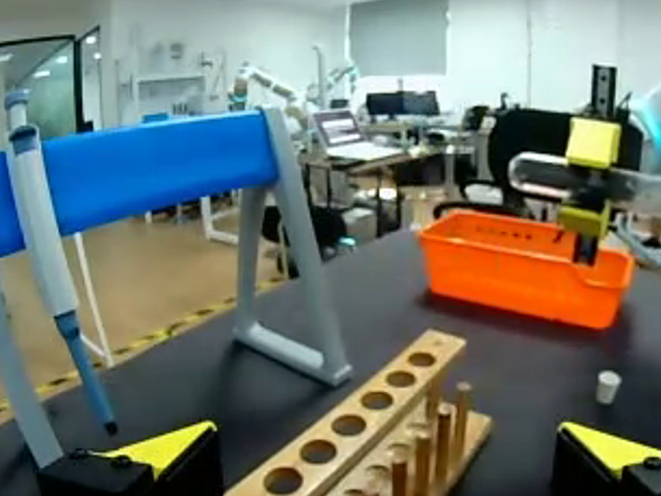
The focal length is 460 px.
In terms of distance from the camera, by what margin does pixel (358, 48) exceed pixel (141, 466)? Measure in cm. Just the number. 602
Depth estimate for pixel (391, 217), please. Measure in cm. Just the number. 299
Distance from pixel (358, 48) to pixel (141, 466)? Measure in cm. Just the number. 667
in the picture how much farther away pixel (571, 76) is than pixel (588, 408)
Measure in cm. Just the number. 400
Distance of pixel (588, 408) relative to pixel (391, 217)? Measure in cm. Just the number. 265
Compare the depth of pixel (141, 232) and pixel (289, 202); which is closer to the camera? pixel (289, 202)
